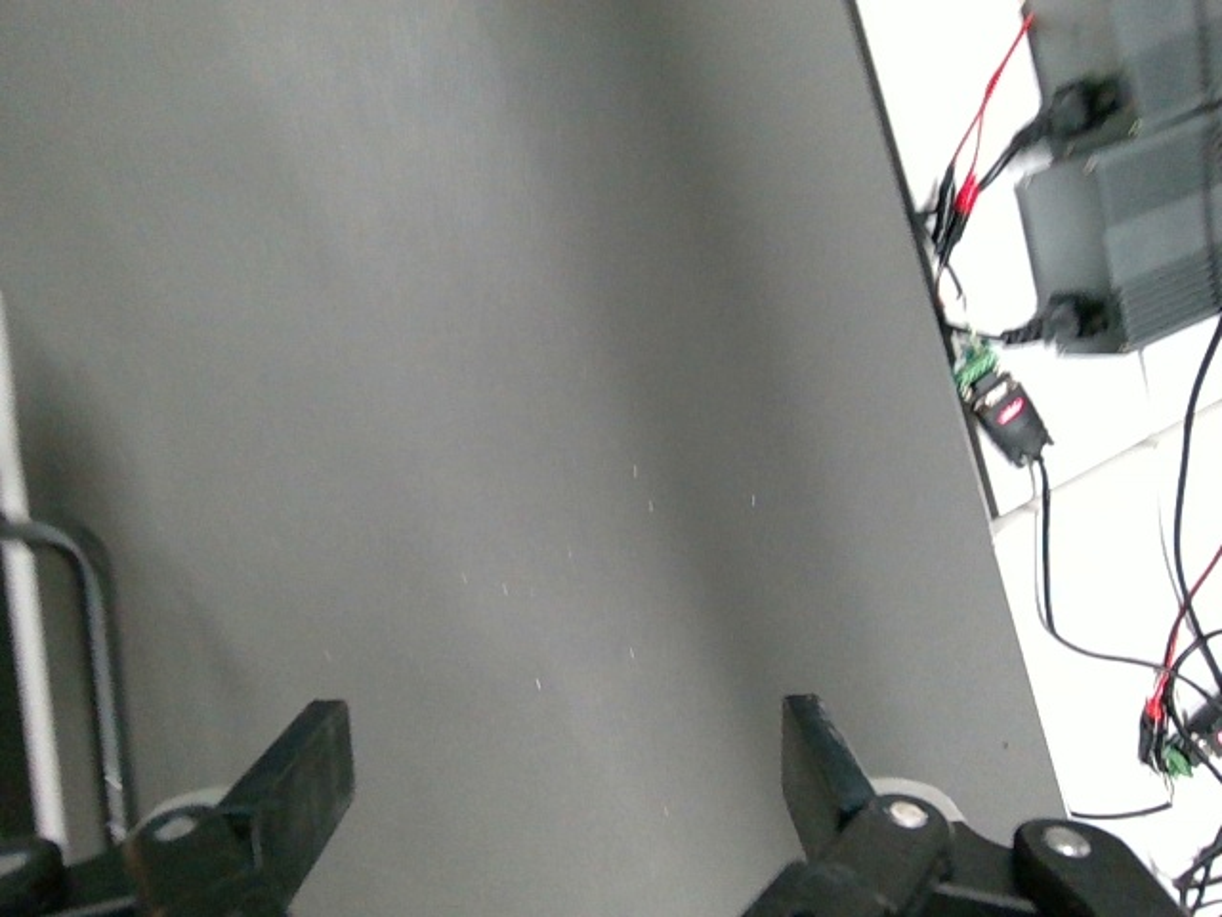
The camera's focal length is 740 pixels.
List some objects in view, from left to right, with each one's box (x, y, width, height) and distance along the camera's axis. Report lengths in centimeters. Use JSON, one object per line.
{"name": "black power adapter connector", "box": [999, 292, 110, 54], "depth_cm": 48.9}
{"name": "gray power supply", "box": [1016, 113, 206, 240], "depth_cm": 45.9}
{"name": "black power adapter connector", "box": [1033, 76, 95, 63], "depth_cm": 46.2}

